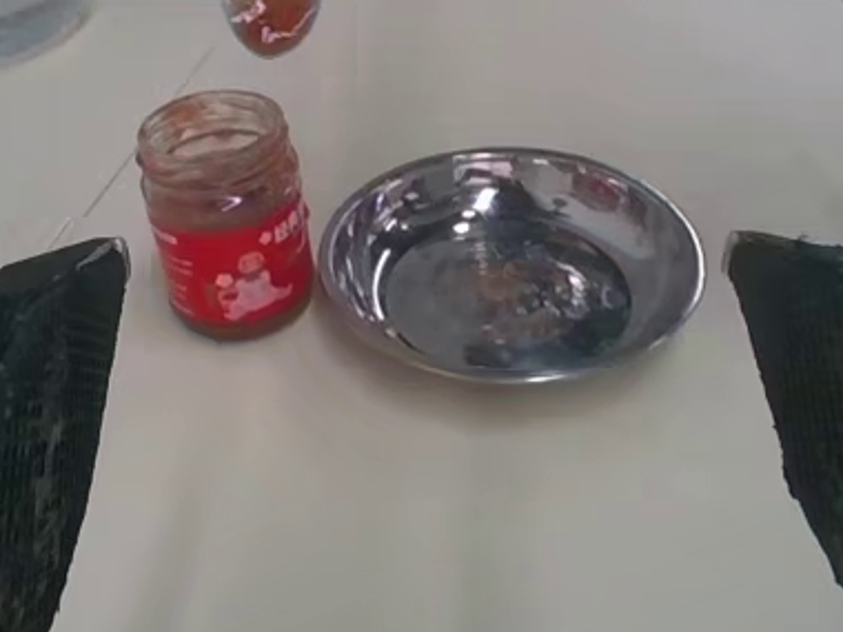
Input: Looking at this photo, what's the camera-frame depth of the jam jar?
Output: 11.8 inches
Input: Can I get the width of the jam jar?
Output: 2.1 inches
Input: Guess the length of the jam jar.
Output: 3.6 inches
